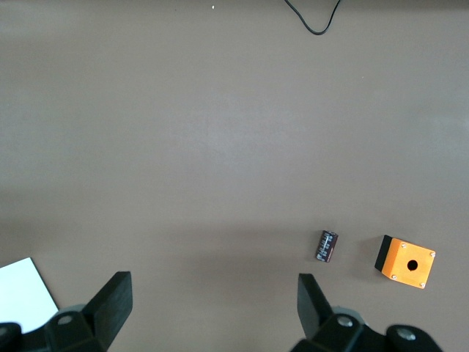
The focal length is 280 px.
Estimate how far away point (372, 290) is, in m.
0.612
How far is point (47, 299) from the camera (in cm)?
61.1
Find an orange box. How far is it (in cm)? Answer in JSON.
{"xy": [406, 262], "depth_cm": 55.2}
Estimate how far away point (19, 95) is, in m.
0.609
